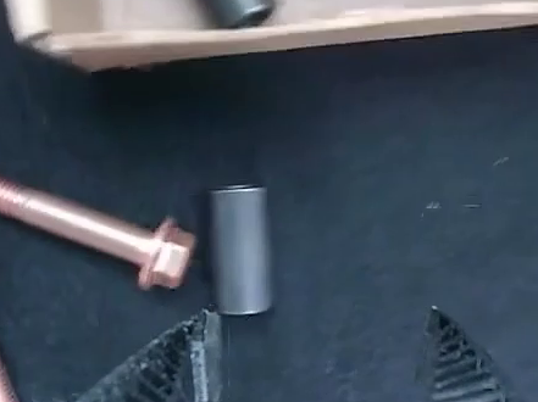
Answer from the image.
**Question:** Which image half, left or right, should the arm drop a lid in so it is on the other side from the copper bolt at x=60, y=218?
A. right
B. left
**Answer:** A. right

**Question:** If an object at the centre and the copper bolt at x=60, y=218 were listed from right to left, would the copper bolt at x=60, y=218 be listed after or before the centre object?
A. before
B. after
**Answer:** B. after

